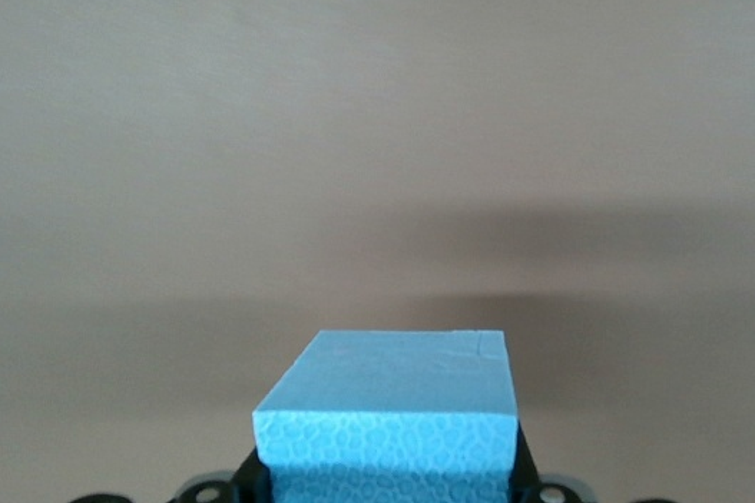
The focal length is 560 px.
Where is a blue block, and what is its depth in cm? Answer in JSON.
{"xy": [387, 429], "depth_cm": 12.3}
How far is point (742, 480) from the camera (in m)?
0.340
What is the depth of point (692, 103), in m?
0.292
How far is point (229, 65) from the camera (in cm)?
28.1
